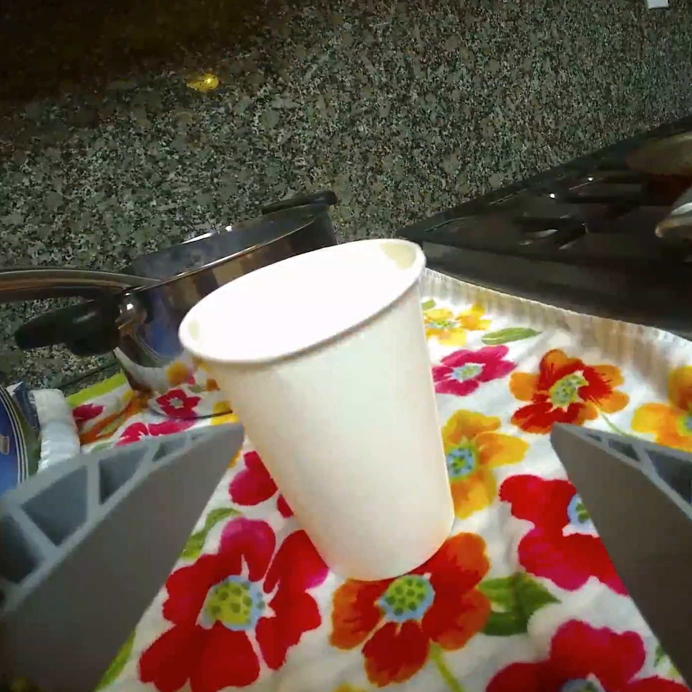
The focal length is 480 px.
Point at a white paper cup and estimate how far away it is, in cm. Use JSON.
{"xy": [314, 341], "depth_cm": 11.9}
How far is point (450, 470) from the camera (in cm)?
21.4
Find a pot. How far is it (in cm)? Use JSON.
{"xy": [135, 310], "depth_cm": 28.4}
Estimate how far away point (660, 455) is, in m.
0.082
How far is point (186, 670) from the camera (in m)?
0.148
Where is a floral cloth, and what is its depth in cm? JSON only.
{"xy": [503, 664], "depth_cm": 12.6}
